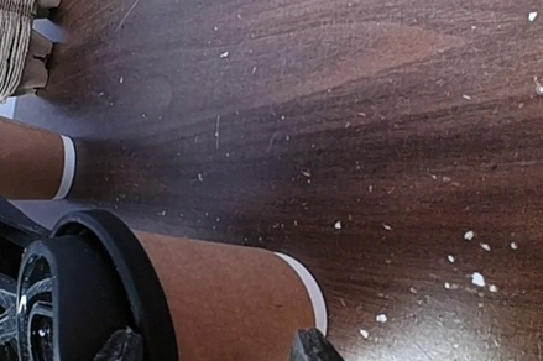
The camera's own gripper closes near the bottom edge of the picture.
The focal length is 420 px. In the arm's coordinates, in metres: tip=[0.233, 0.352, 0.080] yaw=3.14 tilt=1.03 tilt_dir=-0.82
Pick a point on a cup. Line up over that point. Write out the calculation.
Cup: at (3, 156)
Going straight down, the gripper lands at: (374, 302)
Error right in the image ≈ -0.275 m
Error up in the image ≈ 0.093 m
Image right, in the arm's axes = (cos(yaw), sin(yaw)) = (cos(3.14), sin(3.14)) = (-1.000, 0.002)
Image up, in the arm's axes = (-sin(yaw), cos(yaw)) = (-0.002, -1.000)
Move = error right × image right + error up × image up = -0.275 × (-1.000, 0.002) + 0.093 × (-0.002, -1.000) = (0.275, -0.094) m
Target = tip + move = (0.233, 0.352) + (0.275, -0.094) = (0.508, 0.258) m
Distance to move = √(0.275² + (-0.094)²) = 0.291 m
Already lined up (within 0.02 m)? 0.291 ≥ 0.02, so no
